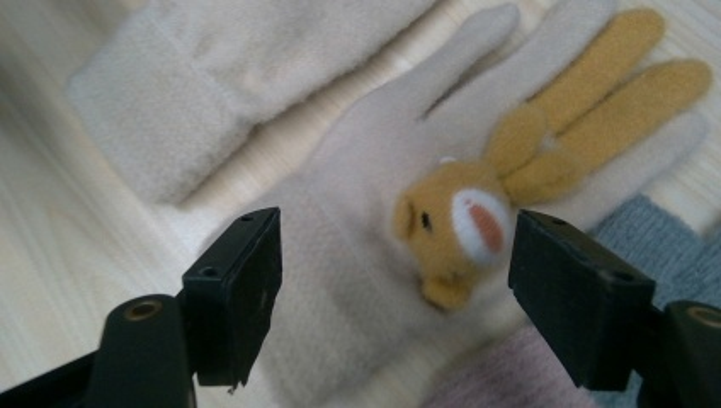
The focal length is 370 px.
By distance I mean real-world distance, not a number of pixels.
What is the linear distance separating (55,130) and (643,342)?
0.23 metres

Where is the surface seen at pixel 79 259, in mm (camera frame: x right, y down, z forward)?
(-122, 24, 159)

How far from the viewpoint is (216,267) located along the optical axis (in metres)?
0.07

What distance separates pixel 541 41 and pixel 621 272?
0.12 meters

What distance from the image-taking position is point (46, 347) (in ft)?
0.50

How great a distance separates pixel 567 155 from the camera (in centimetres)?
13.3

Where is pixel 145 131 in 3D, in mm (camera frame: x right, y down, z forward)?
(-86, -29, 148)

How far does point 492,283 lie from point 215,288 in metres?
0.11

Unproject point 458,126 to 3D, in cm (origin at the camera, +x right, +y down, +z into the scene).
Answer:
(3.7, -2.9, 14.0)

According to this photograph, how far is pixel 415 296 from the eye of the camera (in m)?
0.13

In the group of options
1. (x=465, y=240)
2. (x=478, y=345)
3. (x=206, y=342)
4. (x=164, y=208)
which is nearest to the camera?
(x=206, y=342)

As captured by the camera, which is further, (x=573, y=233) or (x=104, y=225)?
(x=104, y=225)

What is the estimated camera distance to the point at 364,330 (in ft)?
0.41

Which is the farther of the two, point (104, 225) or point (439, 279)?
point (104, 225)

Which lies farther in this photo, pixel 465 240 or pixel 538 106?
pixel 538 106

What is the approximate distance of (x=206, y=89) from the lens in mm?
148

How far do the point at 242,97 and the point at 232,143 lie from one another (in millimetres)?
19

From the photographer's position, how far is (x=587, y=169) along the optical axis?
0.437 ft

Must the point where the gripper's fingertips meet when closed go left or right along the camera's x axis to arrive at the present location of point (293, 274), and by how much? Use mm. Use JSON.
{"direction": "left", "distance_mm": 32}

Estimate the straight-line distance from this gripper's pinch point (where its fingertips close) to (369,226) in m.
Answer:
0.02

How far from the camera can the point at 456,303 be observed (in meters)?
0.12

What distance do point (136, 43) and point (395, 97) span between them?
0.362 ft

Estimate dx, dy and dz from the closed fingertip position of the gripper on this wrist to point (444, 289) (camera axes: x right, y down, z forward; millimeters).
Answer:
(19, 22, 11)

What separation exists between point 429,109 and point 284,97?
0.06 metres

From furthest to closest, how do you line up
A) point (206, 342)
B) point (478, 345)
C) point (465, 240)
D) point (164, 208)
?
point (164, 208), point (478, 345), point (465, 240), point (206, 342)

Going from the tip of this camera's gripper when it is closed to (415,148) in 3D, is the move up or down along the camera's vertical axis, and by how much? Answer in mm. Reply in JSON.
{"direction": "up", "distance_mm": 27}

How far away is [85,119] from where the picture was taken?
0.504 ft
